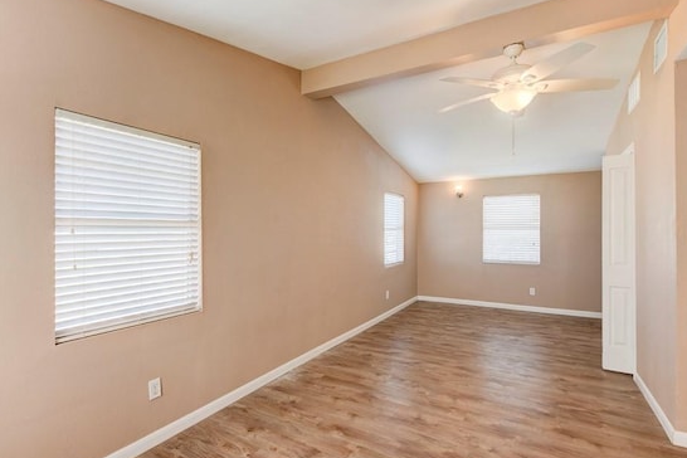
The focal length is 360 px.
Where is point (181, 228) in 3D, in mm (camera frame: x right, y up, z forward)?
(-1138, 4, 2519)

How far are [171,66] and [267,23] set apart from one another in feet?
2.37

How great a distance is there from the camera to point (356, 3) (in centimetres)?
232

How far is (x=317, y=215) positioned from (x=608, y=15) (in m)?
2.84

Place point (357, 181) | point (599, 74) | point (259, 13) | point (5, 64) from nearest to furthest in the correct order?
point (5, 64), point (259, 13), point (599, 74), point (357, 181)

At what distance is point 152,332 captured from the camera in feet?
7.64

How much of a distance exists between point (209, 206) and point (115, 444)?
1.60m

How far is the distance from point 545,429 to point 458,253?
14.5 feet

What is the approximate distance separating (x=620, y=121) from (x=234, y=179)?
405 centimetres

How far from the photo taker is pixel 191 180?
258cm

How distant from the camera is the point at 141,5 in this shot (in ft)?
7.16

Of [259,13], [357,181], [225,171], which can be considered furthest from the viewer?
[357,181]

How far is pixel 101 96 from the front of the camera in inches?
80.9

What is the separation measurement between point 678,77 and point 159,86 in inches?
130

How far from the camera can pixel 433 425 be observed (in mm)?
2566

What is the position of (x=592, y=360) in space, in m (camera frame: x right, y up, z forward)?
(2.65, -1.40, 3.87)

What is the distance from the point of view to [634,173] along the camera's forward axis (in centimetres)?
320

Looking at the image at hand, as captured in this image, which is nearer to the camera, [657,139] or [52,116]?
[52,116]

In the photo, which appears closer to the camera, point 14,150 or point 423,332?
point 14,150

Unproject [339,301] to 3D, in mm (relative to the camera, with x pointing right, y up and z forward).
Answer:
(-55, -881, 4380)

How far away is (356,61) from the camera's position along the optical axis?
316 centimetres

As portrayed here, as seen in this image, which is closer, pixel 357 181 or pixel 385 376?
pixel 385 376

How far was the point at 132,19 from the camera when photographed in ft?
7.28
